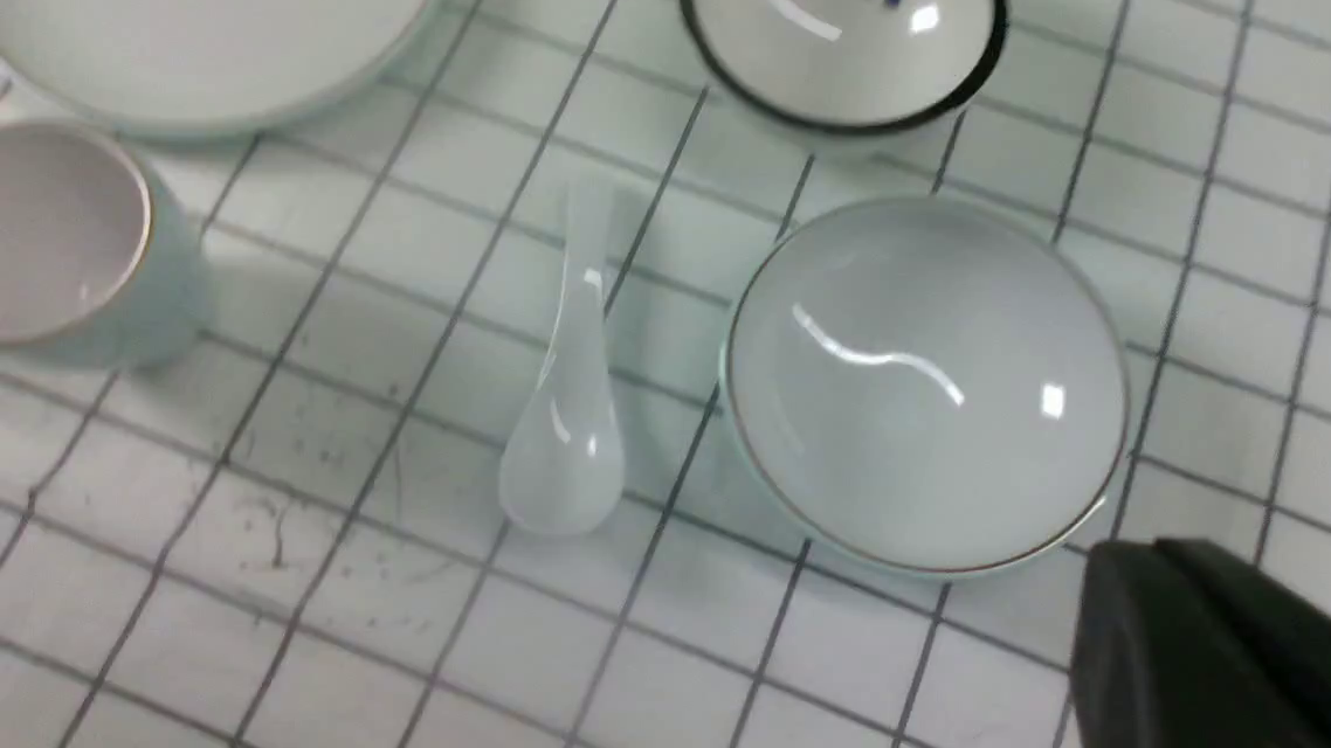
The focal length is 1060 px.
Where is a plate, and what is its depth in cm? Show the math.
Location: (928, 381)
Edge pixels: (735, 310), (1117, 461)
Size in the image = √((1117 - 735)² + (461 - 310)²) = 411 px
Physical size ≈ 13.8 cm
Depth = focal length · physical size / size in the image = 1060 · 13.8 / 411 = 35.6 cm
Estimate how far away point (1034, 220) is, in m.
0.411
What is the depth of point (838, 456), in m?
0.369
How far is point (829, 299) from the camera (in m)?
0.388
